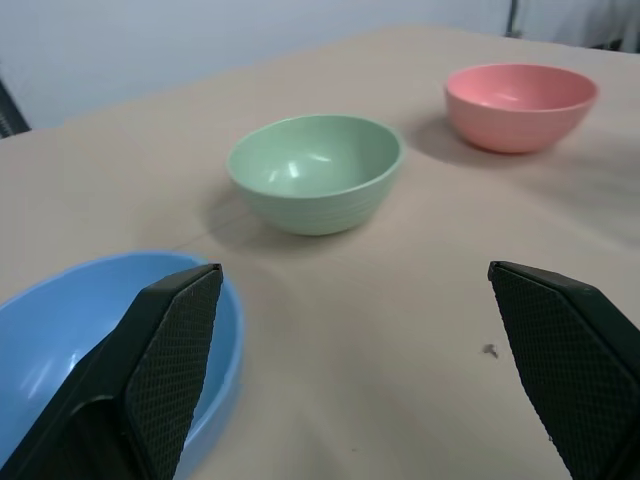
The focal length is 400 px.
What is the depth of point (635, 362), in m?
0.059
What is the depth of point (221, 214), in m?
0.350
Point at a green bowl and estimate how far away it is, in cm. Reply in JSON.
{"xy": [314, 174], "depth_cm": 35.6}
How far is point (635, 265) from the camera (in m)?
0.263
